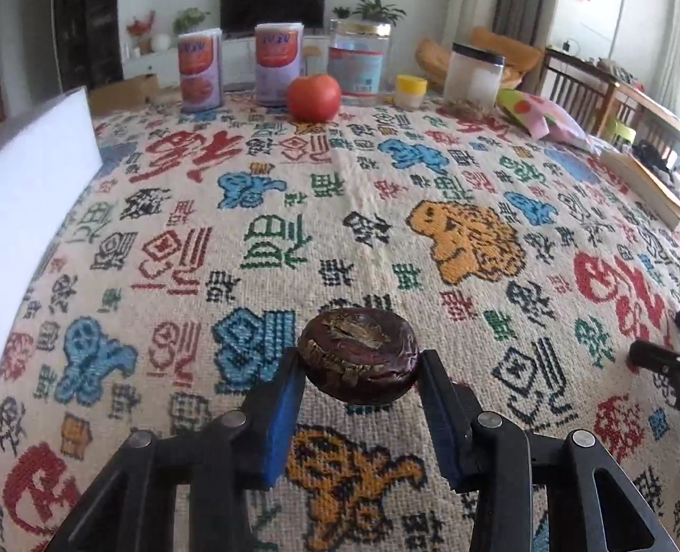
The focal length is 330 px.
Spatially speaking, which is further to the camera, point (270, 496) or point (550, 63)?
point (550, 63)

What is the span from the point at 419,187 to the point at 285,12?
274.1 centimetres

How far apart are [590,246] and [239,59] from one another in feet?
9.094

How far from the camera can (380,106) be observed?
1.403ft

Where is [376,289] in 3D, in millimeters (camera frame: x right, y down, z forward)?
(21, 8, 188)

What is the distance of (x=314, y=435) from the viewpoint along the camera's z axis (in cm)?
13.0

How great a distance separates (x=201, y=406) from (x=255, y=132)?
303 mm

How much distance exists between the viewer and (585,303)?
0.189 meters

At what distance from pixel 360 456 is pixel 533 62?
2.451 metres

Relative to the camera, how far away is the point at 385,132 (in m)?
0.352

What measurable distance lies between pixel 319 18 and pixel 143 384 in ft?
9.499

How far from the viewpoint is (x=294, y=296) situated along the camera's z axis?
0.596ft

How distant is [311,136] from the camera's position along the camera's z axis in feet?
1.095

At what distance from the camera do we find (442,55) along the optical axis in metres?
1.657

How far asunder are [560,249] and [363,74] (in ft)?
1.095

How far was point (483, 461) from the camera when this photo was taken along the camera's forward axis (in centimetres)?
6.2

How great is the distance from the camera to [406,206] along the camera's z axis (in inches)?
9.76

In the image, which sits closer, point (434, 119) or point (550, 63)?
point (434, 119)

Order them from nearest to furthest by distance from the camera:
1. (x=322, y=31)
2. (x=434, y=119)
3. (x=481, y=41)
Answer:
(x=434, y=119) → (x=481, y=41) → (x=322, y=31)

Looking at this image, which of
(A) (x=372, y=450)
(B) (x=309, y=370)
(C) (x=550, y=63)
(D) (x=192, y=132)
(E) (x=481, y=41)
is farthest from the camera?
(E) (x=481, y=41)

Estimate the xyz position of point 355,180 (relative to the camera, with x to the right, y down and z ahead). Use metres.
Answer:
(0.013, -0.081, 0.269)

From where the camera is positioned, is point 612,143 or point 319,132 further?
point 612,143

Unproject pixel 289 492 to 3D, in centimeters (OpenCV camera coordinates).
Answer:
(-2.2, 8.9, 11.1)
